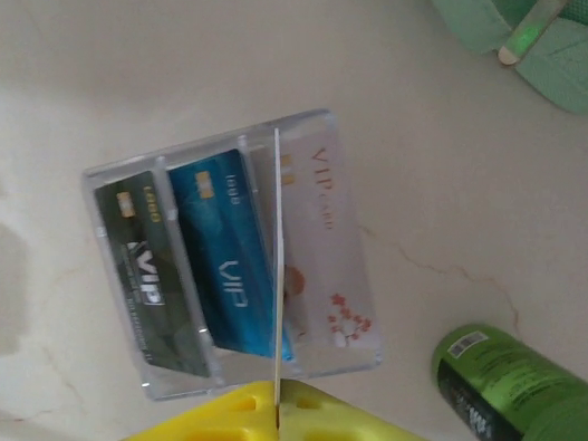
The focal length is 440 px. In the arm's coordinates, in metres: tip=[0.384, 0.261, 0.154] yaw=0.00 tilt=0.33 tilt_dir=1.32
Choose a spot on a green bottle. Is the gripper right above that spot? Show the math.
Green bottle: pixel (557, 431)
Where the gripper would land: (259, 299)
Offset right in the picture ≈ 0.102 m
Offset up in the picture ≈ -0.039 m
Picture right, in the arm's axes = (cos(yaw), sin(yaw)) = (cos(0.00), sin(0.00)) = (1.000, 0.000)
Picture up, in the arm's axes = (-sin(yaw), cos(yaw)) = (0.000, 1.000)
Move = offset right × picture right + offset up × picture up = 0.102 × (1.000, 0.000) + (-0.039) × (0.000, 1.000) = (0.102, -0.039) m
Target = tip + move = (0.384, 0.261) + (0.102, -0.039) = (0.486, 0.222) m
Length of the move = √(0.102² + (-0.039)²) = 0.109 m
Lined up (within 0.02 m)? 0.109 ≥ 0.02, so no
